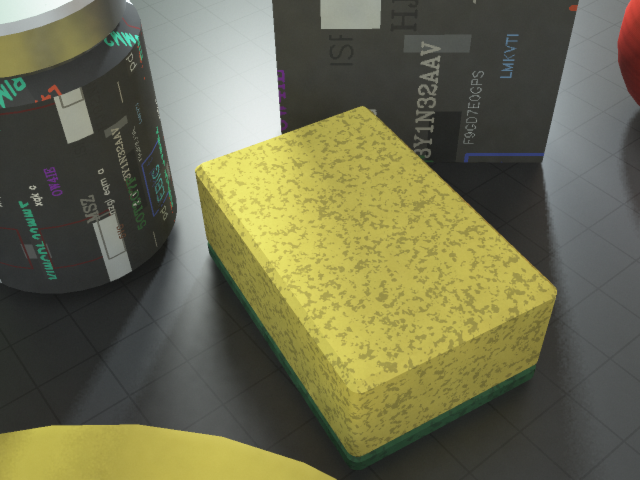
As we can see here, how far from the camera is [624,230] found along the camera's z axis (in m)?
0.272

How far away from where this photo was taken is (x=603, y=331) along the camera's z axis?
24.1cm

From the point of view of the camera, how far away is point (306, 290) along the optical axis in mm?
204

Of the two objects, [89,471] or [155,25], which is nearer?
[89,471]

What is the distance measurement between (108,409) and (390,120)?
13.8cm

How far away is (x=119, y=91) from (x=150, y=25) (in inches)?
6.73

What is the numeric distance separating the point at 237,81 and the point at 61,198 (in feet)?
0.443

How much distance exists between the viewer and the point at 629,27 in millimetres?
289

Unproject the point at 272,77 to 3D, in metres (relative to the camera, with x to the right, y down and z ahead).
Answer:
(-0.020, -0.070, 0.342)

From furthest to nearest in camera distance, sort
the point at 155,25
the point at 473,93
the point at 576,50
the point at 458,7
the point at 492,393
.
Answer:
1. the point at 155,25
2. the point at 576,50
3. the point at 473,93
4. the point at 458,7
5. the point at 492,393

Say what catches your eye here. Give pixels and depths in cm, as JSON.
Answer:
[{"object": "sponge", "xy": [372, 281], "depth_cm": 20.6}]

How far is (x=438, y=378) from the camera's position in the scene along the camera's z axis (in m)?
0.199

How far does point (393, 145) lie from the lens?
245 mm

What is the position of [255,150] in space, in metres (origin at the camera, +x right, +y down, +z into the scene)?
(-0.020, -0.028, 0.245)

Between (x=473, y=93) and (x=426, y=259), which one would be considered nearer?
(x=426, y=259)

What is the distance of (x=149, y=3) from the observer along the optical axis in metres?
0.390

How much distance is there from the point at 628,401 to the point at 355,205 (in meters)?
0.094

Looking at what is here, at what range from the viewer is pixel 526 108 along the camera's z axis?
280mm
